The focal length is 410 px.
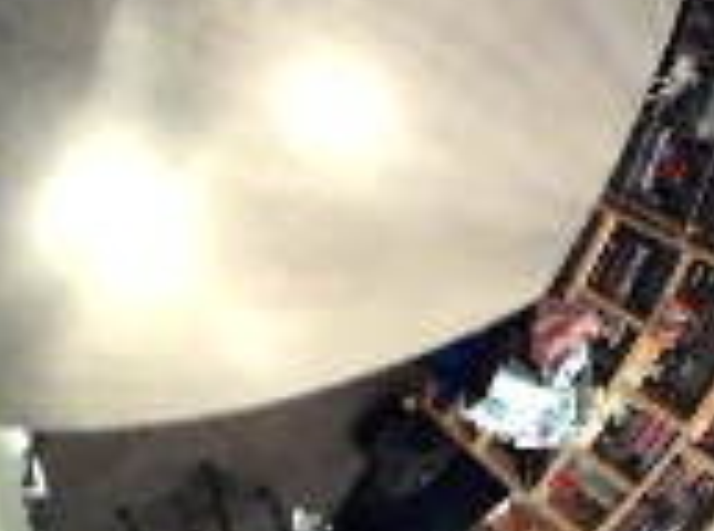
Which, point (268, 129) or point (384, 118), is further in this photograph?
point (384, 118)

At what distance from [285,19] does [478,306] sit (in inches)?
12.74

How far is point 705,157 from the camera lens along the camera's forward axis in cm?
141.8

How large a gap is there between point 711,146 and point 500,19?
6.231 ft

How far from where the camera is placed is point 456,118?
0.785 feet

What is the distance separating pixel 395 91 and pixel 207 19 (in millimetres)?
104

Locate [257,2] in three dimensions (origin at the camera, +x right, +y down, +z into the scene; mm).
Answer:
(-43, -99, 140)

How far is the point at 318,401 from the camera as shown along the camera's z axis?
1851 millimetres

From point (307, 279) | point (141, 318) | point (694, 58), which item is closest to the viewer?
point (141, 318)

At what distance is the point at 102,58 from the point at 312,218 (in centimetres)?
12.8

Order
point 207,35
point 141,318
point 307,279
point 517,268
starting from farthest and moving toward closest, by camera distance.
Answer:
point 517,268 > point 307,279 > point 141,318 > point 207,35

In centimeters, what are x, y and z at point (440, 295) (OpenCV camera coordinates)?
(6.6, 2.6, 34.5)

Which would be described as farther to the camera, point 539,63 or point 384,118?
point 539,63

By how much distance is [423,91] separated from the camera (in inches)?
8.34

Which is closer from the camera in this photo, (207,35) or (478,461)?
(207,35)

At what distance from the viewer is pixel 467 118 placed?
0.24 meters

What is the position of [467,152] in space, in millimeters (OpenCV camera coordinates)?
(74, -73, 264)

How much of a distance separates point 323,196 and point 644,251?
1.92m

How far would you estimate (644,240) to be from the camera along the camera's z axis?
5.666 ft

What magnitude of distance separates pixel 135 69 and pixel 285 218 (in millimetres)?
102

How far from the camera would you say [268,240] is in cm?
21.6

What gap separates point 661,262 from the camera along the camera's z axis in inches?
68.71

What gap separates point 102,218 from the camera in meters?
0.16
